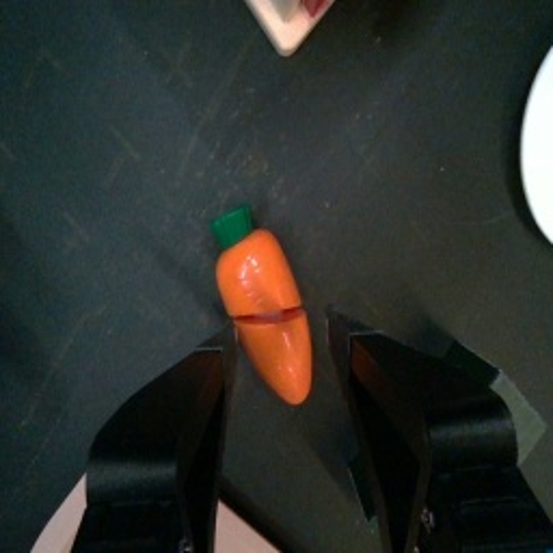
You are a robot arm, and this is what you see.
The distance from the camera to the spot at (437, 290) is 20.6 cm.
The spot at (98, 102) lies at roughly 18.7 cm from the camera.
Looking at the spot at (435, 452) and the spot at (463, 301), the one further back is the spot at (463, 301).
Along the camera's viewing axis, the spot at (329, 189) is 19.6 cm out.
The spot at (14, 206) sits 19.3 cm from the camera.
Between the spot at (98, 102) and the spot at (299, 106), the distance is 11.2 cm.
The vector from the spot at (14, 206) to the spot at (435, 452) has a length of 23.0 cm.
In this image, the depth of the spot at (299, 106) is roughly 19.0 cm.
